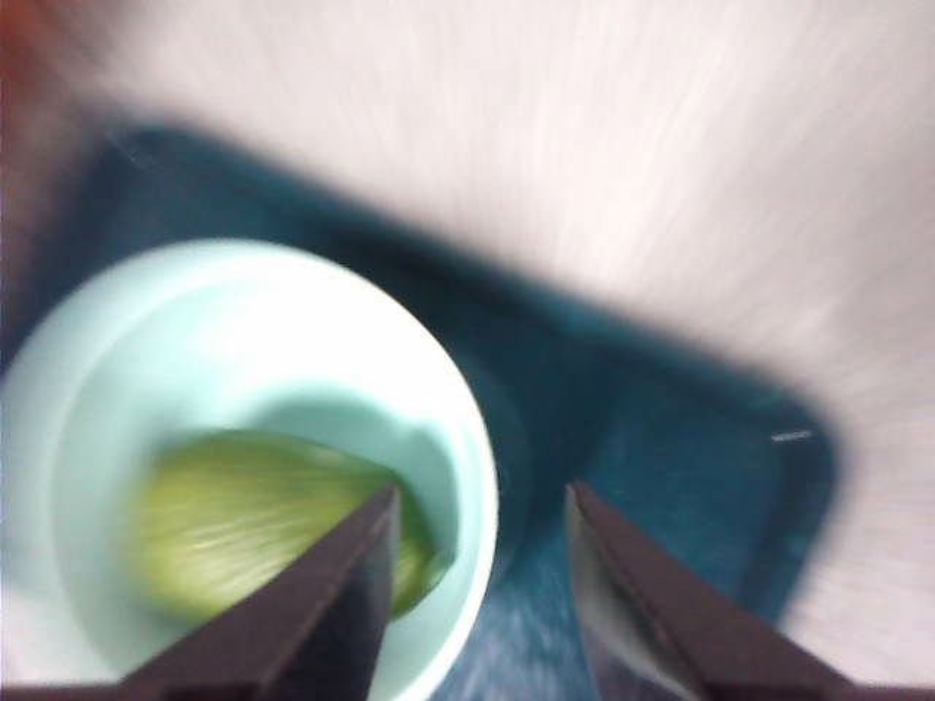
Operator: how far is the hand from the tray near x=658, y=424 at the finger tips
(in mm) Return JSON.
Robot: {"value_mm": 87}
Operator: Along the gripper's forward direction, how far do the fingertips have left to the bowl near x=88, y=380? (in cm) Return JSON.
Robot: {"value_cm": 5.2}
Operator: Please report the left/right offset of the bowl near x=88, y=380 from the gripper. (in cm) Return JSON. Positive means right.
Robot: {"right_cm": -10.2}
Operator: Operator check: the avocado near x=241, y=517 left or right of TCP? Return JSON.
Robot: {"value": "left"}
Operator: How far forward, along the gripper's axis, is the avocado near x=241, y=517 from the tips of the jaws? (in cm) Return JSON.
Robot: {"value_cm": 2.5}
